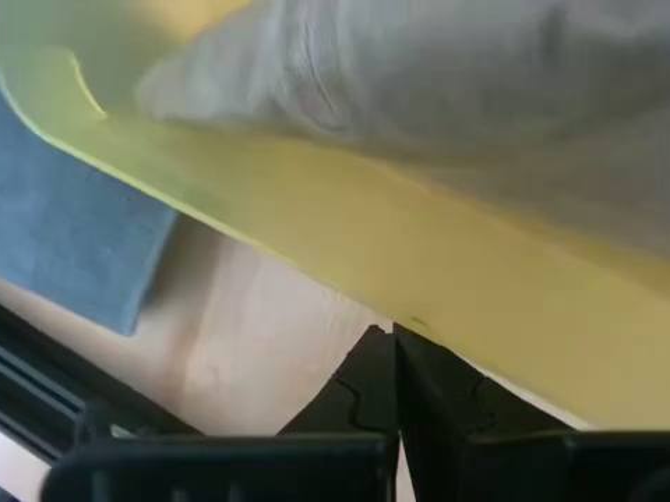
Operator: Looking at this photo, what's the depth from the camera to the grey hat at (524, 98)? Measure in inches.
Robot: 4.7 in
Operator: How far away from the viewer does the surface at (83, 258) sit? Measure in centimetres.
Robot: 19.5 cm
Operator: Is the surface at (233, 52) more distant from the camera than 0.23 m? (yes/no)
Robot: No
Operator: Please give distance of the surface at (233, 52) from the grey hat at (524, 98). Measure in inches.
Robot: 3.1 in
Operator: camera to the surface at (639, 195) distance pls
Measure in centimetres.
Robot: 12.8 cm
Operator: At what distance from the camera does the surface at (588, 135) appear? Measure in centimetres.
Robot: 12.6 cm
